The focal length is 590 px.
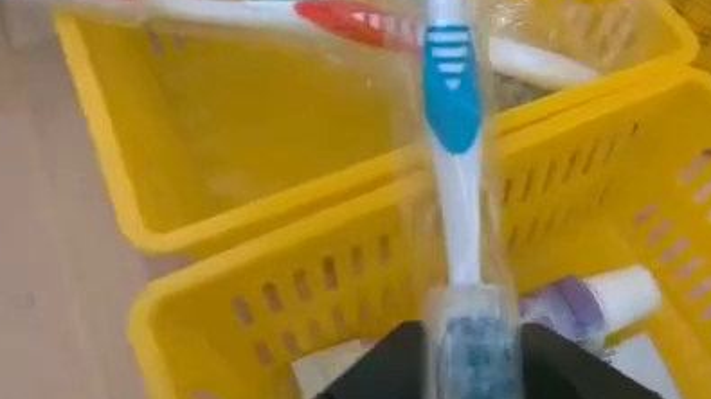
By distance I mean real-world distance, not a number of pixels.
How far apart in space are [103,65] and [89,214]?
0.183 feet

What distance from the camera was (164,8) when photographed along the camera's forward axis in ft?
0.495

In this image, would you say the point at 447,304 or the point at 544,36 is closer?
the point at 447,304

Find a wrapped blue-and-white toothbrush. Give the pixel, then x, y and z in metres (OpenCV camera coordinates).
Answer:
(447, 132), at (0.020, -0.015, 0.128)

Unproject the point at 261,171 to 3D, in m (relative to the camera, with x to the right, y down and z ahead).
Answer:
(-0.030, -0.009, 0.198)

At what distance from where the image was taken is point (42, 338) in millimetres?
172

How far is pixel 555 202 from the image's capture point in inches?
6.51

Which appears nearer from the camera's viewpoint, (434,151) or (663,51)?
(434,151)

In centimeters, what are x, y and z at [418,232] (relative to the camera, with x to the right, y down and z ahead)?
(1.4, 0.8, 13.1)

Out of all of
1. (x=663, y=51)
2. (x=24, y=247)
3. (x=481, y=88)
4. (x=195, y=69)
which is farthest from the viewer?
(x=195, y=69)

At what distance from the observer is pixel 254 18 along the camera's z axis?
0.156 metres

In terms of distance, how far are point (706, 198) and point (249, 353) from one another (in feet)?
0.429

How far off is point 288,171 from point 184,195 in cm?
3.8

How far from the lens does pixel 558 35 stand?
0.175m

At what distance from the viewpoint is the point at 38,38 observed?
22.7 cm

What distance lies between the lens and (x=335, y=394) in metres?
0.074

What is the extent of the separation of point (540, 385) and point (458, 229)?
4.5cm

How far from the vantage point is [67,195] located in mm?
195

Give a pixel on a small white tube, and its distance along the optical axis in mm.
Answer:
(594,306), 152 mm
